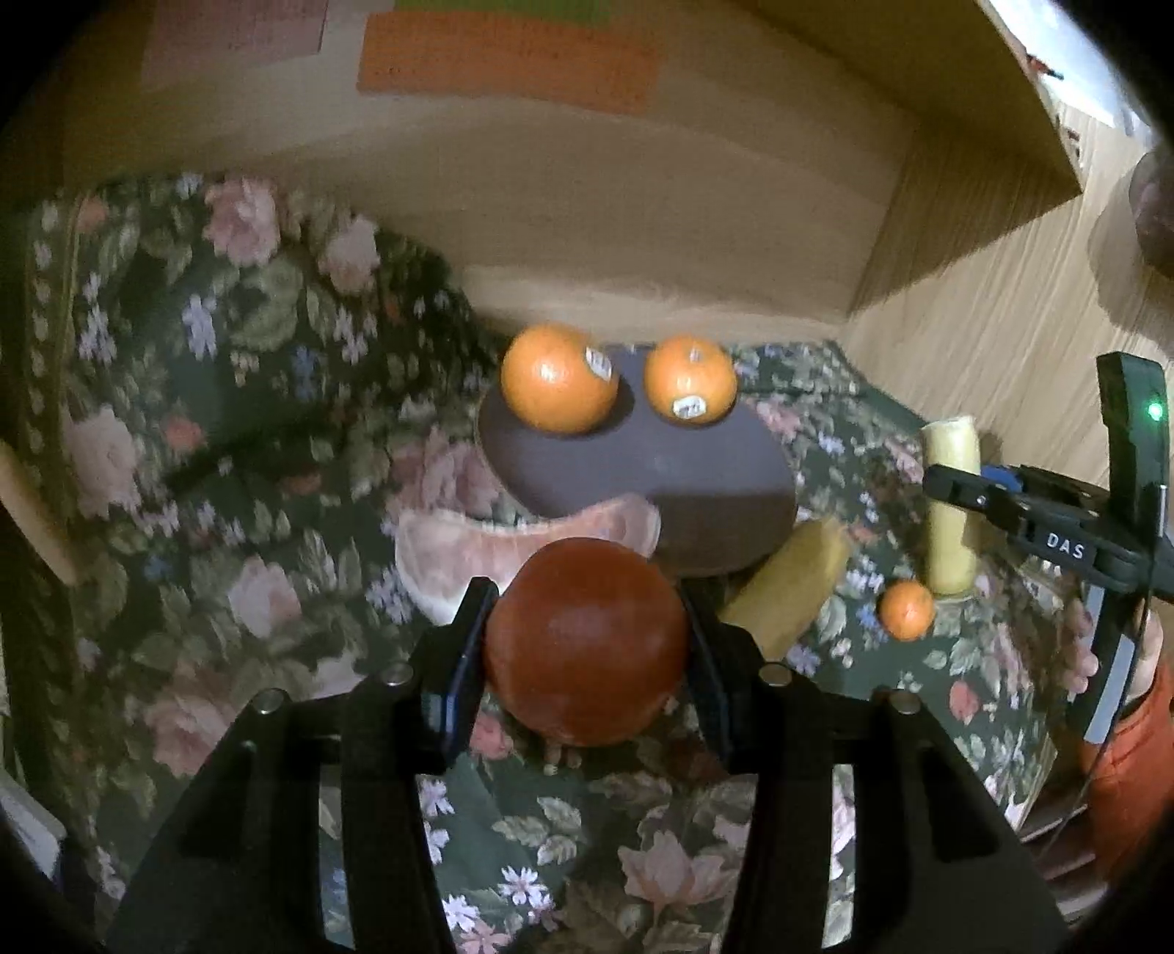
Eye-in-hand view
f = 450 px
Which image half, left or right, should the arm drop a lid in so it is on the other side from the part of the floral cloth at (x=242, y=372)? -> right
If the camera swivels sideways, in which direction, left or right, does the floral cloth at (x=242, y=372) get centred before it is lost? -> left
